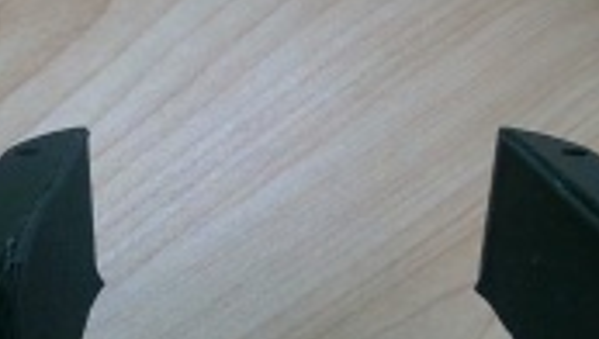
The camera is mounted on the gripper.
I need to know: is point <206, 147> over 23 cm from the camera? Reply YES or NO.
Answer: NO.
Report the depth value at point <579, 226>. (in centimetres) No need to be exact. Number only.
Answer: 9
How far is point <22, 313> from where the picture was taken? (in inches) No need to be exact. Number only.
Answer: 3
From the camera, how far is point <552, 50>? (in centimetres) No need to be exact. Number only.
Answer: 20
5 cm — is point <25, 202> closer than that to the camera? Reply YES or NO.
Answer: NO.
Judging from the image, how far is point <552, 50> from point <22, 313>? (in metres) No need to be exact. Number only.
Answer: 0.17
